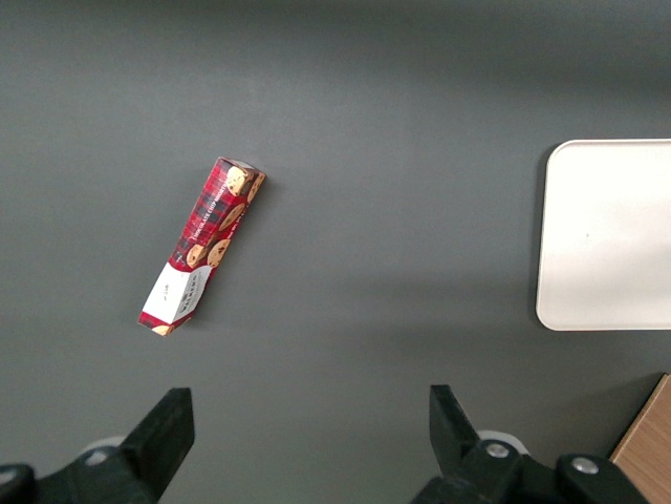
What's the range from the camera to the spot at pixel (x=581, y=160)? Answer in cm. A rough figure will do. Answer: ~53cm
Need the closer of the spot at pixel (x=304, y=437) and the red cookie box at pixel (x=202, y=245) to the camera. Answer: The red cookie box at pixel (x=202, y=245)
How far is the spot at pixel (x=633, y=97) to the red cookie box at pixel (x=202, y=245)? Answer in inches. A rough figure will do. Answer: ~22in
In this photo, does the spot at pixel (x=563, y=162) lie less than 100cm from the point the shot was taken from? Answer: Yes
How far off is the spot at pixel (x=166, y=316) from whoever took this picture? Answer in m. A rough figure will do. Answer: ~0.48m
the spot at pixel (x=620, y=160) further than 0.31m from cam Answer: Yes
